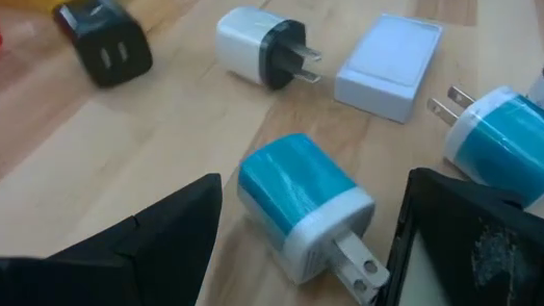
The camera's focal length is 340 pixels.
If the photo were rotated 180 degrees, which side of the black plug at x=106, y=37 would the light blue plug at x=304, y=201 be on, right or left?
Answer:
Left
For someone behind the camera facing the same way, is the black plug at x=106, y=37 on their left-hand side?
Answer:
Yes
Suppose the lens is sharp at the distance of the black plug at x=106, y=37. Is the light blue plug at x=304, y=201 blurry from being in front of the focus or behind the focus?
Answer:
In front of the focus
Reading the picture upward from its lower edge, which comes last, the white plug at x=257, y=46 or the light blue plug at x=304, y=201?
Answer:
The white plug
After exchanging the positions of the black plug at x=106, y=37 and the light blue plug at x=304, y=201, would the camera see the light blue plug at x=304, y=201 as the nearer of the two?
Answer:
No
